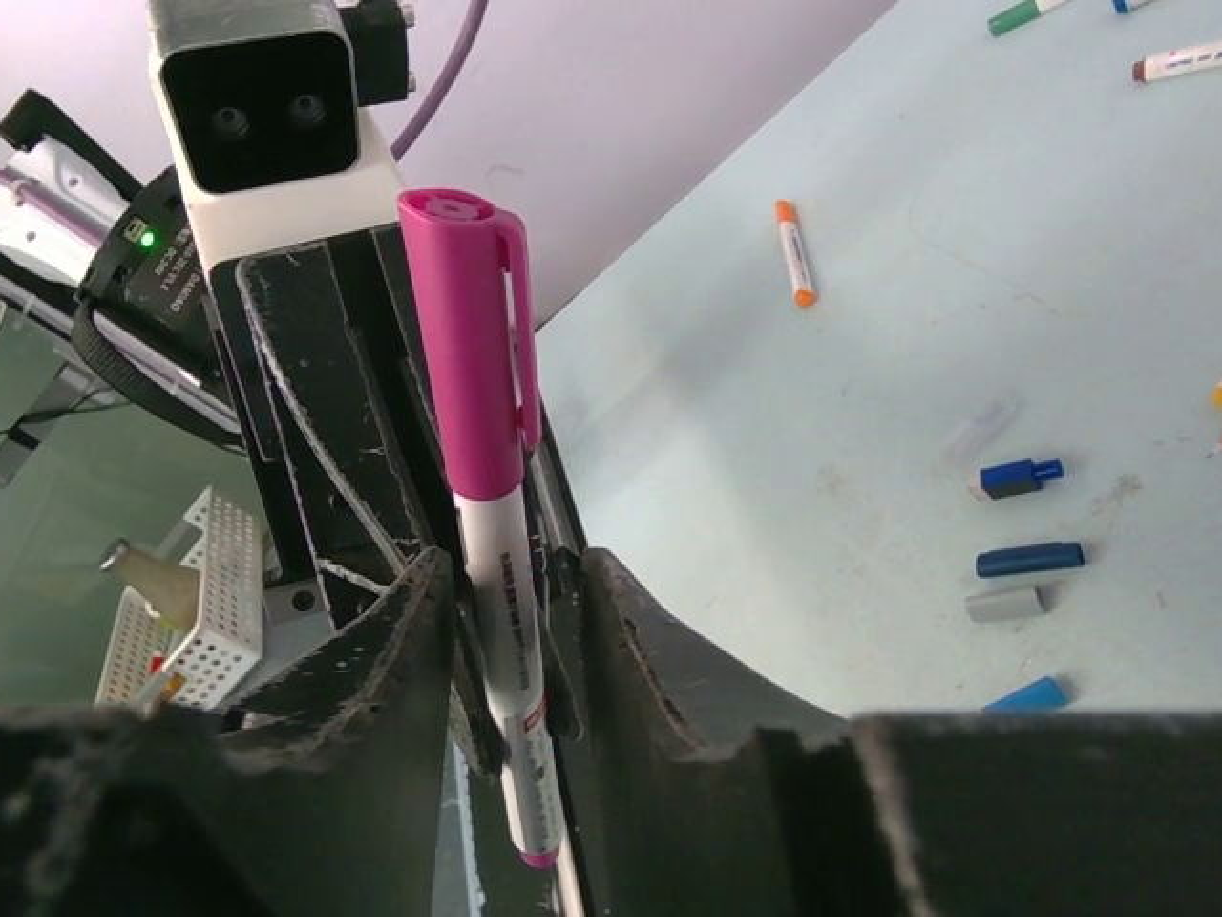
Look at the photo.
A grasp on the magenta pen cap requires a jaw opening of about 1.4 cm.
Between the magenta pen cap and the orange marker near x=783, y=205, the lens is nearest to the magenta pen cap.
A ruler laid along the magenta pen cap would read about 4.0 cm.
